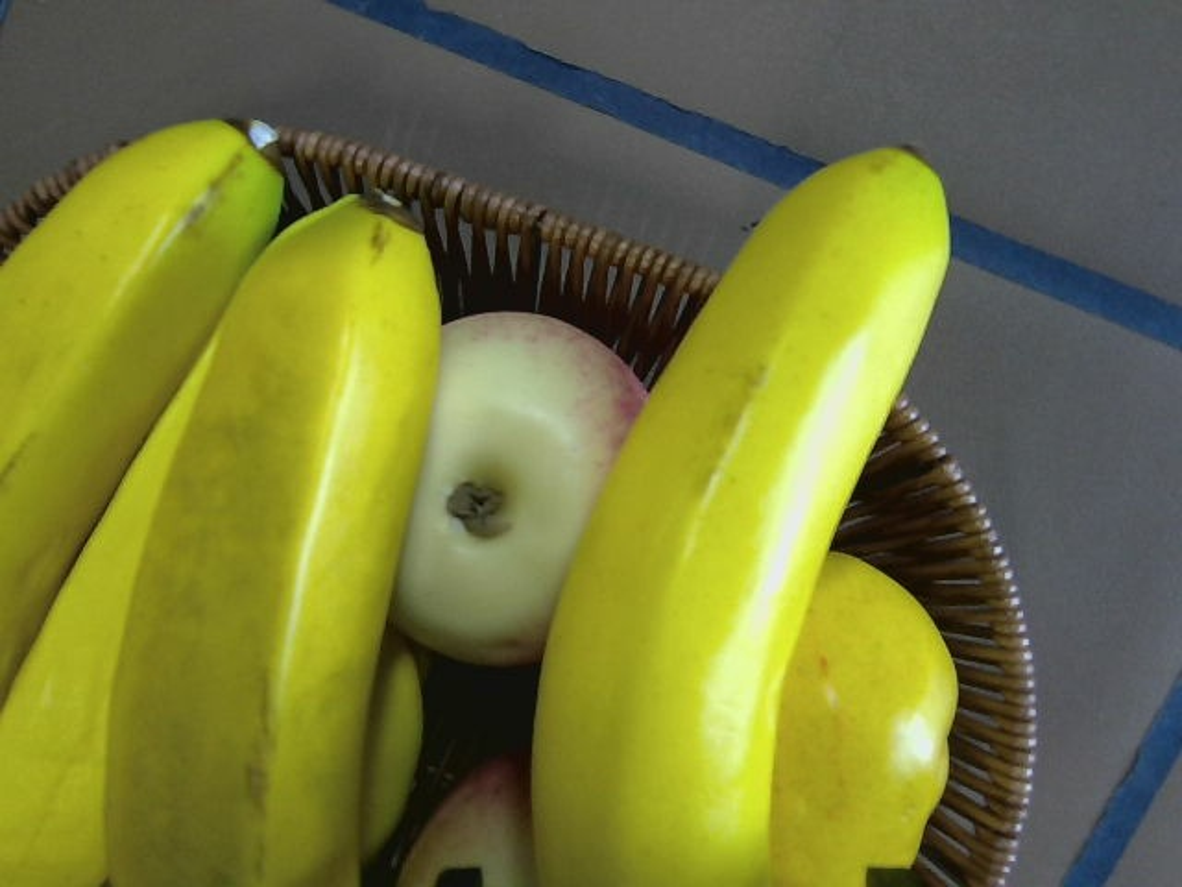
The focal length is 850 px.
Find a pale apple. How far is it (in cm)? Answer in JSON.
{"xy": [508, 510], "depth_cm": 17.2}
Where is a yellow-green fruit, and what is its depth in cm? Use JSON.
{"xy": [868, 721], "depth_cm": 16.4}
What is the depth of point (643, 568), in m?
0.143
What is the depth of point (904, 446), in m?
0.193
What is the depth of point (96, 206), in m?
0.175
